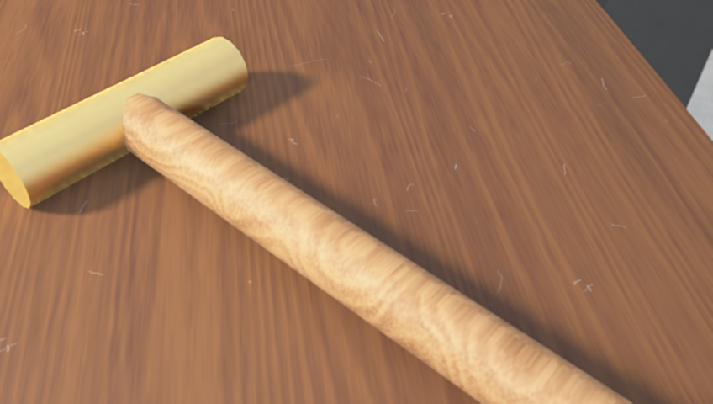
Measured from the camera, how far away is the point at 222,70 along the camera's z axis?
1.025 ft

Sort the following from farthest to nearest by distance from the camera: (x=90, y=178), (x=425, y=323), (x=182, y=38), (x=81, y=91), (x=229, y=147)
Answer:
(x=182, y=38)
(x=81, y=91)
(x=90, y=178)
(x=229, y=147)
(x=425, y=323)

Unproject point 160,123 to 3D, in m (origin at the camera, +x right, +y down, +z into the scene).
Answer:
(-0.077, -0.031, 0.276)

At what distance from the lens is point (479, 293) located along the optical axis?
25.1cm

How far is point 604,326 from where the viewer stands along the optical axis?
0.796ft

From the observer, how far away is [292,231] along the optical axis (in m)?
0.239

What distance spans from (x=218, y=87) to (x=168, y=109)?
35 millimetres

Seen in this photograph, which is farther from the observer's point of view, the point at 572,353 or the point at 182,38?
the point at 182,38

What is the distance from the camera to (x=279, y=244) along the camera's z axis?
0.797ft

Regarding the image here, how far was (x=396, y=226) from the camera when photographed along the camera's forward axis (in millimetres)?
274

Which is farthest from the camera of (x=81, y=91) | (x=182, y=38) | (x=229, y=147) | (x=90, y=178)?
(x=182, y=38)

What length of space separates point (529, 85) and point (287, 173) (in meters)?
0.135

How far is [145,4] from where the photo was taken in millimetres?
395

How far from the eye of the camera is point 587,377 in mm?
200

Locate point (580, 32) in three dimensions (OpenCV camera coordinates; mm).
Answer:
(124, -94, 390)

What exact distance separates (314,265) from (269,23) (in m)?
0.194

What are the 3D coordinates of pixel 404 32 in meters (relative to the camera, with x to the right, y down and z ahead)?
(0.026, -0.092, 0.383)

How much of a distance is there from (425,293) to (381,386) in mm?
33

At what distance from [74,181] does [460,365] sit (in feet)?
0.554

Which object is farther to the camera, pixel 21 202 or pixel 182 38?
pixel 182 38

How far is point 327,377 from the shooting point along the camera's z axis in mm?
224

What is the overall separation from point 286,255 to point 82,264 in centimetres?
7.6

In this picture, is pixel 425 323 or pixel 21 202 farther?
pixel 21 202
